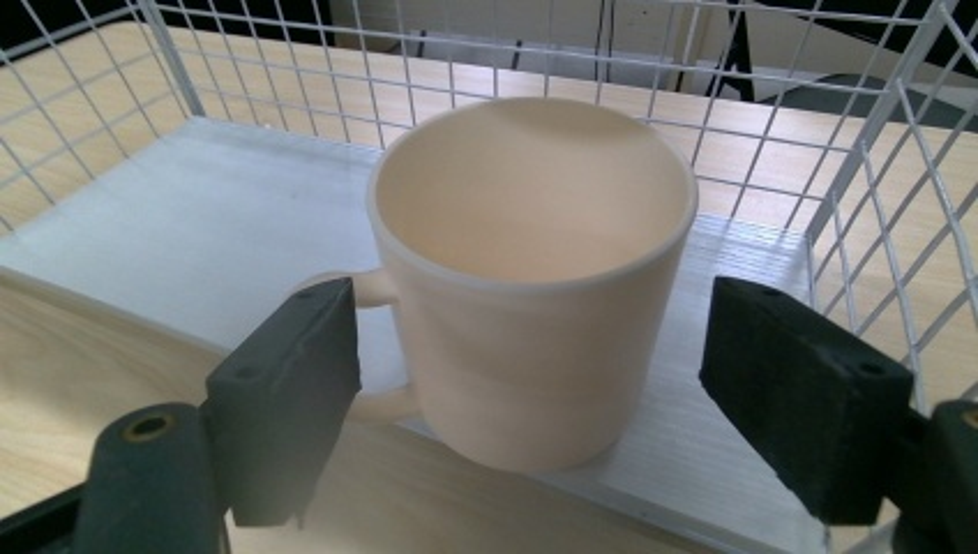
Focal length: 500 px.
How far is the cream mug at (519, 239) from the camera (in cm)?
15.0
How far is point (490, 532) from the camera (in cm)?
16.8
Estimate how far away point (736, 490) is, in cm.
15.9
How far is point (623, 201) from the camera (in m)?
0.150
